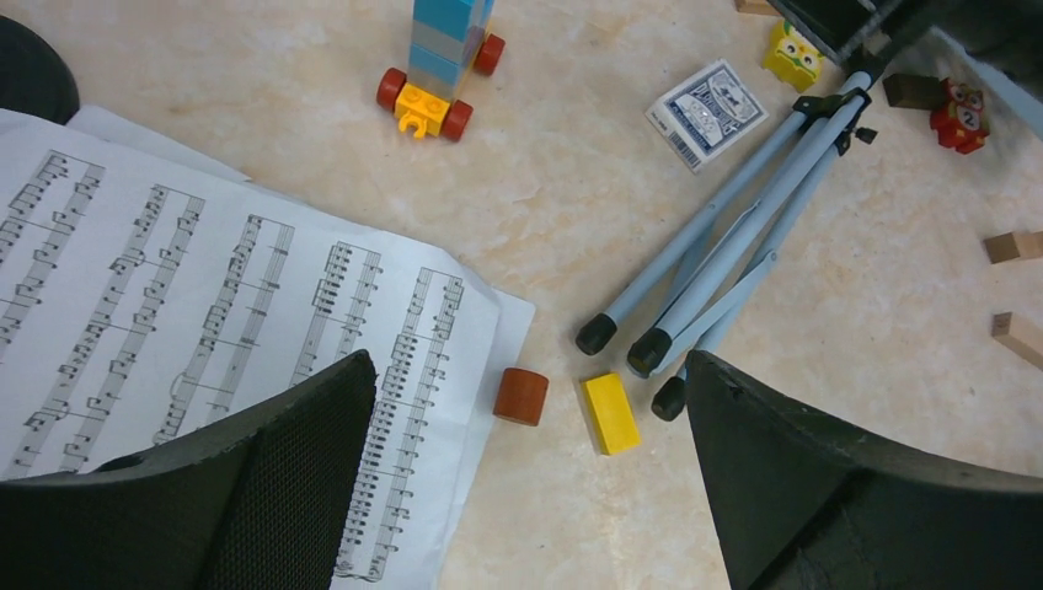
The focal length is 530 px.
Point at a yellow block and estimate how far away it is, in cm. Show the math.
Location: (610, 414)
Endpoints: (598, 376), (623, 452)
Size in the image = sqrt((623 - 598)**2 + (452 - 376)**2) = 80 px
Real size ~ 5.1 cm
Distance = focal length * real size / size in the image = 530 * 5.1 / 80 = 33.8 cm
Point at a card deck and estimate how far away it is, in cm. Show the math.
Location: (706, 113)
Endpoints: (682, 83), (730, 144)
Size in the image = sqrt((730 - 682)**2 + (144 - 83)**2) = 78 px
Real size ~ 6.3 cm
Distance = focal length * real size / size in the image = 530 * 6.3 / 78 = 42.8 cm
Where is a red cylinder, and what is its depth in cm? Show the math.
Location: (522, 396)
Endpoints: (514, 422), (528, 370)
Size in the image = sqrt((528 - 514)**2 + (422 - 370)**2) = 54 px
Real size ~ 3.2 cm
Distance = focal length * real size / size in the image = 530 * 3.2 / 54 = 31.4 cm
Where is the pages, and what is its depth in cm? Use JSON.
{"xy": [186, 283], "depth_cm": 29.4}
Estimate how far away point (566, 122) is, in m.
0.410
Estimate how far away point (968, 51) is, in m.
0.250
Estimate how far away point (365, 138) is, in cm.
36.1
